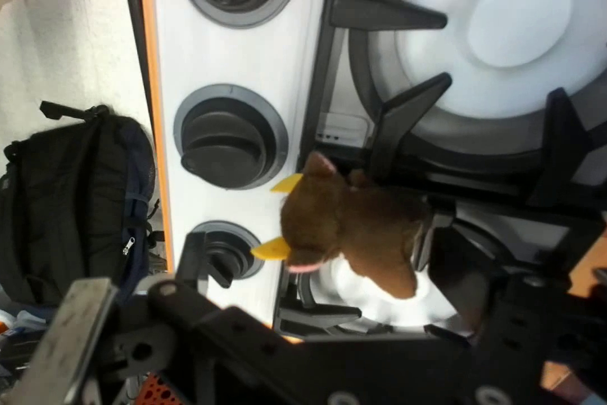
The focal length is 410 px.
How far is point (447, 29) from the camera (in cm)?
14.8
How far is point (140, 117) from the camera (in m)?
0.83
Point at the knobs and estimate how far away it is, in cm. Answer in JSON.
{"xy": [228, 145], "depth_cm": 18.1}
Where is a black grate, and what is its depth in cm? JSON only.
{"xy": [406, 116], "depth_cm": 15.9}
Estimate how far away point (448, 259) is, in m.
0.14
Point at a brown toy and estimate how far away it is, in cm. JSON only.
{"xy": [373, 230], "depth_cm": 15.9}
